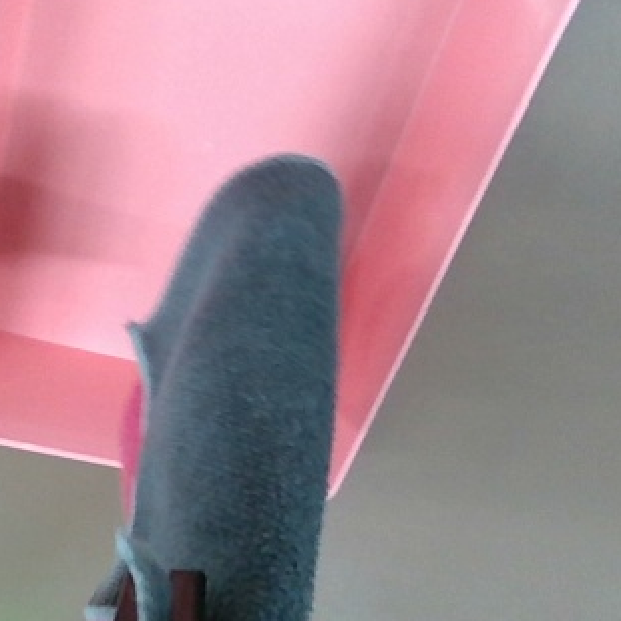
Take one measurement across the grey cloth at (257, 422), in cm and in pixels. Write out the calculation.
Real span ~ 4.6 cm
Endpoints: (144, 419), (331, 425)
Apparent span = sqrt((331 - 144)**2 + (425 - 419)**2) = 187 px
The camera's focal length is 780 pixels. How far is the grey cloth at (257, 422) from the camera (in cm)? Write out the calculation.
Distance = focal length * real span / apparent span = 780 * 4.6 / 187 = 19.2 cm
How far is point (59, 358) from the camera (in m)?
0.488
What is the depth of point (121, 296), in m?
0.488
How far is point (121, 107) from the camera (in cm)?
43.1
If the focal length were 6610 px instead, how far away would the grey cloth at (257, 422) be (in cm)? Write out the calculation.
Distance = focal length * real span / apparent span = 6610 * 4.6 / 187 = 162.6 cm
